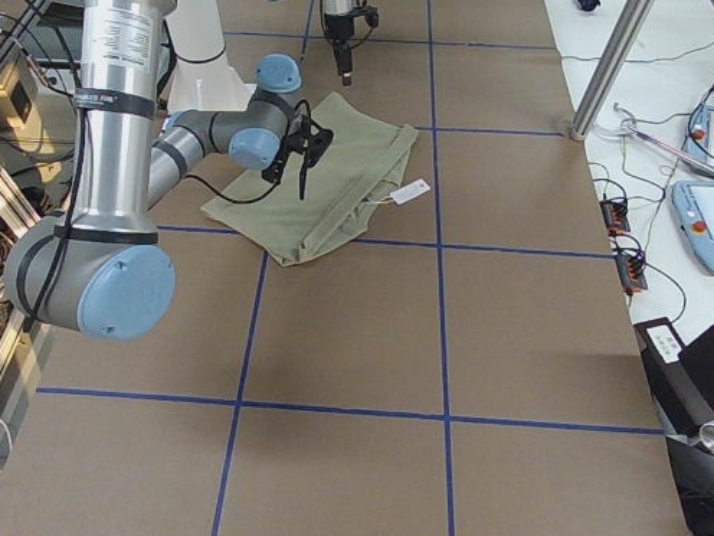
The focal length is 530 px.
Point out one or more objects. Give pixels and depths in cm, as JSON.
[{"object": "olive green long-sleeve shirt", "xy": [364, 164], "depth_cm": 136.3}, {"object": "white paper hang tag", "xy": [410, 190], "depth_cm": 132.9}, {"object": "metal cane rod", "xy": [703, 162], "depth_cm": 148.2}]
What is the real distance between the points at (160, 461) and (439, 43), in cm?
142.9
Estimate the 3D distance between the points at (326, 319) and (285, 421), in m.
0.228
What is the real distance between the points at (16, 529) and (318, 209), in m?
0.850
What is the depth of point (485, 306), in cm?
114.6
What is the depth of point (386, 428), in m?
0.992
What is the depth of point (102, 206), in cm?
60.5
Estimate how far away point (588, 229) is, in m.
1.262
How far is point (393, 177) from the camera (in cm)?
134.8
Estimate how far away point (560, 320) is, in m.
1.121
